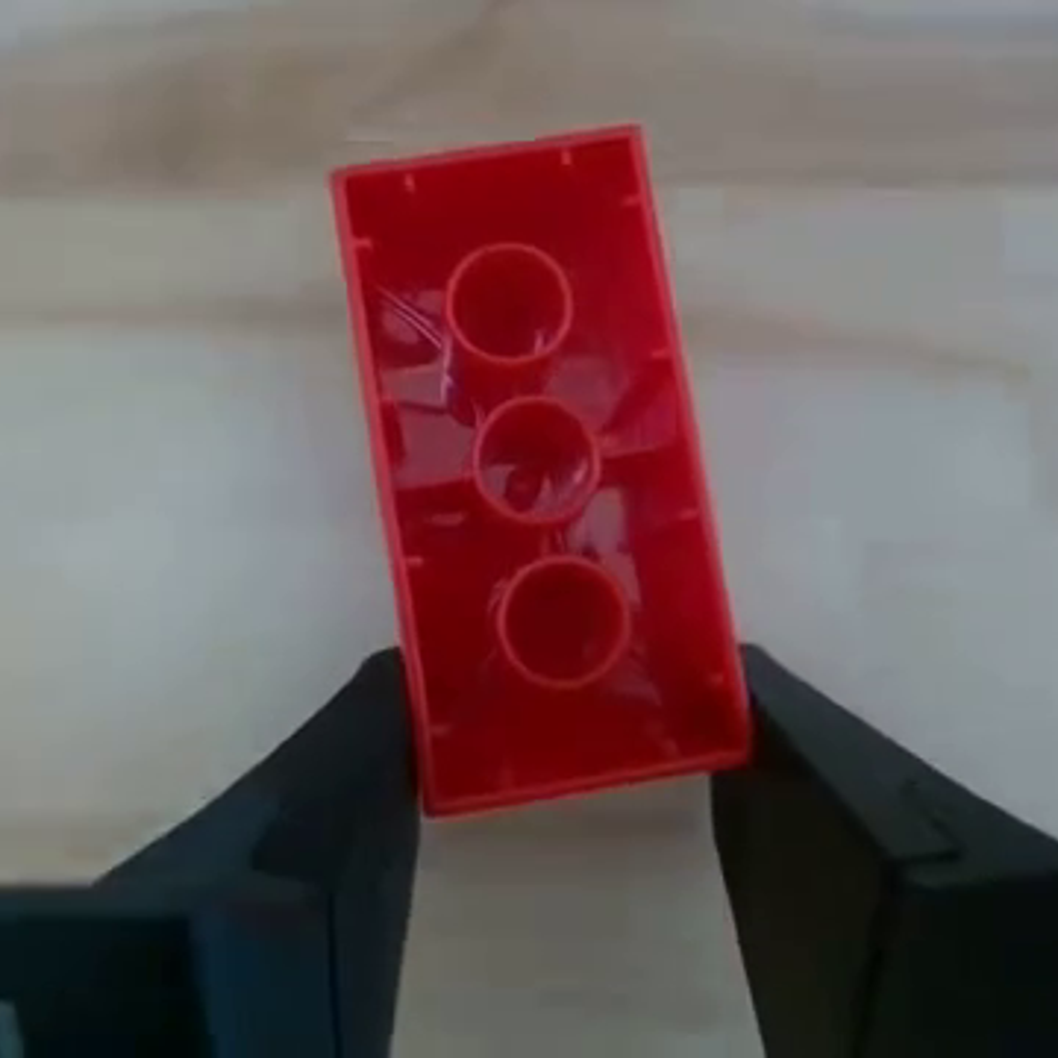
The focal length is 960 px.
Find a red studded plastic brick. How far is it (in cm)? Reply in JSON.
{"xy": [568, 633], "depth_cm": 8.9}
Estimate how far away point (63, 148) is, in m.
0.126
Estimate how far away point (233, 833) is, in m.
0.065
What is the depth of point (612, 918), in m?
0.112
